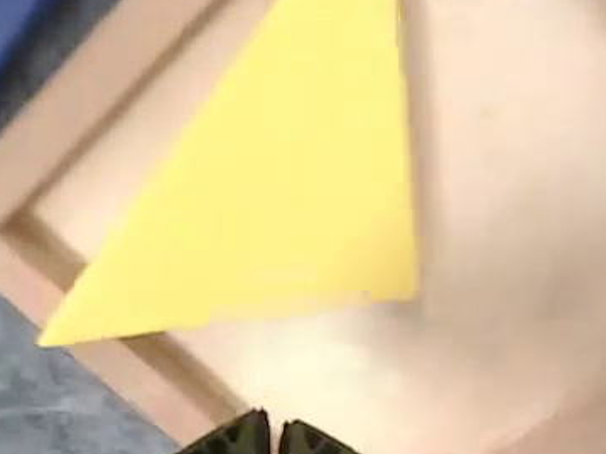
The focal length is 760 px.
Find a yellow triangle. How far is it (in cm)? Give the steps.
Location: (274, 211)
Edge pixels: (196, 115), (414, 268)
Apparent size = sqrt((414 - 196)^2 + (268 - 115)^2) = 266 px
Physical size ≈ 4.4 cm
Depth = focal length * physical size / apparent size = 760 * 4.4 / 266 = 12.6 cm
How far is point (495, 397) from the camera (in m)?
0.155
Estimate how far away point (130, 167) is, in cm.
13.5
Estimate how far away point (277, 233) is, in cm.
12.6
